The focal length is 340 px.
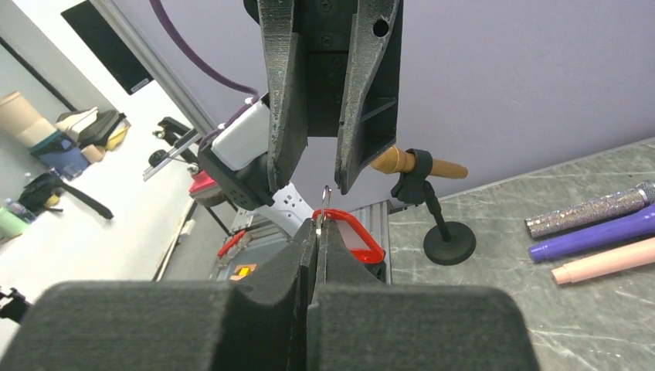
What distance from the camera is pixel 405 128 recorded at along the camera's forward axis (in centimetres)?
76.8

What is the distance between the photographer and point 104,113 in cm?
282.2

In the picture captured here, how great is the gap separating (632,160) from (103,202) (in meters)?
2.941

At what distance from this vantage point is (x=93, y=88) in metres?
2.737

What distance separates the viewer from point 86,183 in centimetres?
241.2

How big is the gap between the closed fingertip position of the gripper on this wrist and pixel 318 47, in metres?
0.104

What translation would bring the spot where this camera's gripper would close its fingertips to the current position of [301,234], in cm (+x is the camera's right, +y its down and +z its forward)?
(-0.6, -0.1, -2.9)

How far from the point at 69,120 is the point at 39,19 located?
2.460 feet

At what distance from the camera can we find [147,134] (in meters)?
3.043

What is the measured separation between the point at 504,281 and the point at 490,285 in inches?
1.00

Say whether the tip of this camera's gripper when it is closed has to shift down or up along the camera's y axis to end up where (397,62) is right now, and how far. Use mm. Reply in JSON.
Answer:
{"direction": "up", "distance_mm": 85}

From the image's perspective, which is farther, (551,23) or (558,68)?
(558,68)

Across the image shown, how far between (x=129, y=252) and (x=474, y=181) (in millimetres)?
2576

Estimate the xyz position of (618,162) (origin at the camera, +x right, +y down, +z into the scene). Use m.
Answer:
(0.594, -0.044, 0.691)

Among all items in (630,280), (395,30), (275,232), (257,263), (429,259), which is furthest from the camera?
(275,232)

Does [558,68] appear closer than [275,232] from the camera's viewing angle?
Yes

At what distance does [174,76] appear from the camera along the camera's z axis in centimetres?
71.9

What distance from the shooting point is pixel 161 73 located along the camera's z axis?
2.291 ft

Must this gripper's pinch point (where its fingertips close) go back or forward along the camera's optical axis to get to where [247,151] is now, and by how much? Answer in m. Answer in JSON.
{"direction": "forward", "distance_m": 0.305}

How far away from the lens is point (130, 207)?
266.1cm

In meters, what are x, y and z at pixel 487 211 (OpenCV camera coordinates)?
(0.345, 0.062, 0.751)

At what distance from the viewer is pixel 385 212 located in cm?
89.2

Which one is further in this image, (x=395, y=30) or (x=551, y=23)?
(x=551, y=23)

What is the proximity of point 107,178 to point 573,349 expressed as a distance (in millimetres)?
2971

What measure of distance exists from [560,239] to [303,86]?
0.606 meters

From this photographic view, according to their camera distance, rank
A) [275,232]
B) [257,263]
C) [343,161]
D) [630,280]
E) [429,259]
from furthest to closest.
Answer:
[275,232]
[257,263]
[429,259]
[630,280]
[343,161]

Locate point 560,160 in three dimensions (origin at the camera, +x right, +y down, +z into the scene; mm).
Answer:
(536, -56, 785)
